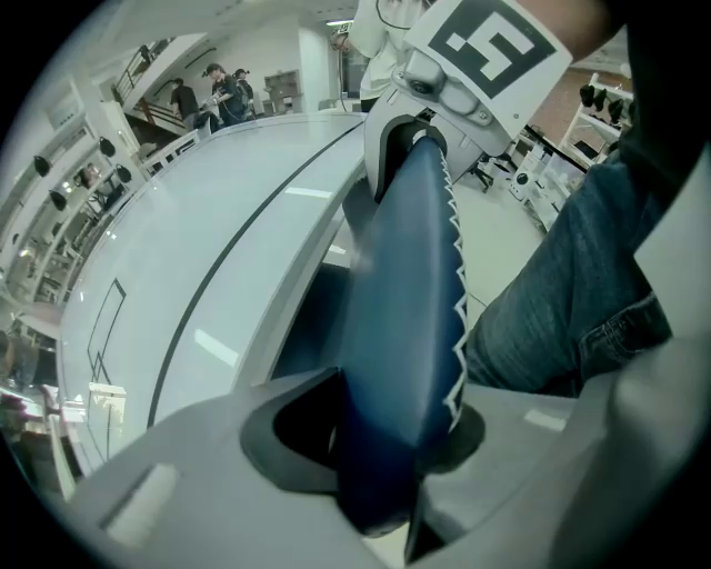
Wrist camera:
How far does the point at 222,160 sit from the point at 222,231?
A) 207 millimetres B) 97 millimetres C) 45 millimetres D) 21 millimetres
A
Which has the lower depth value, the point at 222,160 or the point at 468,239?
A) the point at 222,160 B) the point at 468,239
A
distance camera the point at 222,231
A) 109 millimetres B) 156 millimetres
A
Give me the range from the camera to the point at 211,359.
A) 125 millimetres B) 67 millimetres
B
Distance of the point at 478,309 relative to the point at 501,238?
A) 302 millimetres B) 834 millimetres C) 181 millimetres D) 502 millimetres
B
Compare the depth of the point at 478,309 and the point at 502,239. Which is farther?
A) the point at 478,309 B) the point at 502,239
B
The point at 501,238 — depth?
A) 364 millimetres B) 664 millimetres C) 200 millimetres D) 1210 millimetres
D
